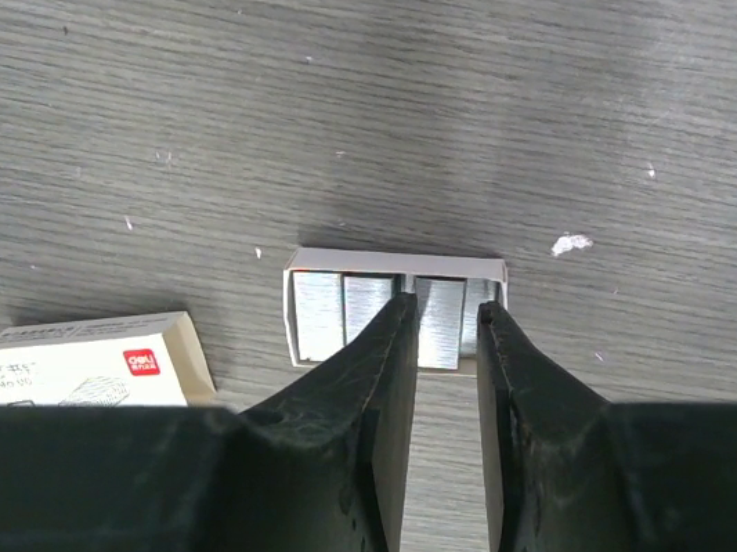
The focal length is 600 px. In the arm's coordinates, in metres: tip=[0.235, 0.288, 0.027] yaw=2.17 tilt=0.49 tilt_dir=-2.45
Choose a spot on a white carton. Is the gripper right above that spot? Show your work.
White carton: pixel (122, 360)
Where the gripper would land: (445, 304)
Offset right in the image ≈ -0.086 m
Offset up in the image ≈ -0.016 m
Image right, in the arm's axes = (cos(yaw), sin(yaw)) = (cos(2.17), sin(2.17)) = (-0.564, 0.826)
Image up, in the arm's axes = (-sin(yaw), cos(yaw)) = (-0.826, -0.564)
Move = offset right × image right + offset up × image up = -0.086 × (-0.564, 0.826) + (-0.016) × (-0.826, -0.564) = (0.062, -0.062) m
Target = tip + move = (0.235, 0.288) + (0.062, -0.062) = (0.297, 0.226) m
Distance to move = √(0.062² + (-0.062)²) = 0.088 m
Lined up (within 0.02 m)? 0.088 ≥ 0.02, so no
